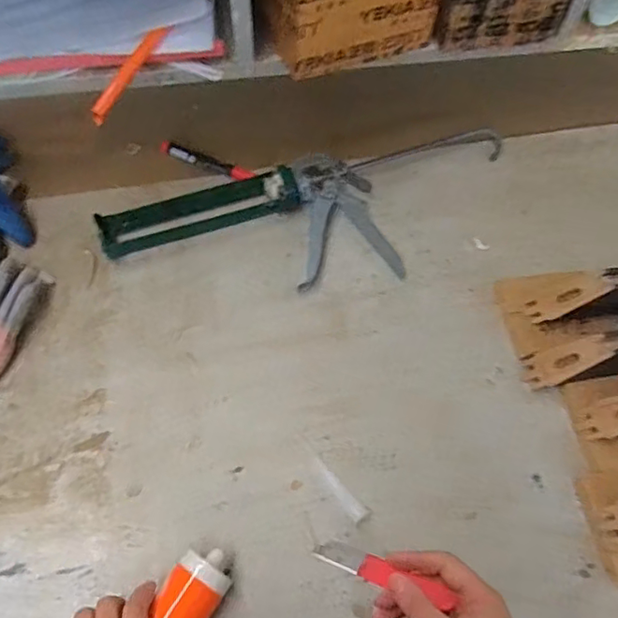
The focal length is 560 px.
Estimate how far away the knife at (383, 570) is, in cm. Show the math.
Edges: (316, 546), (457, 603)
True span across the line of sight ≈ 11.5 cm
Span in pixels = sqrt((457 - 316)^2 + (603 - 546)^2) = 152 px
Depth = focal length * true span / span in pixels = 560 * 11.5 / 152 = 42.4 cm
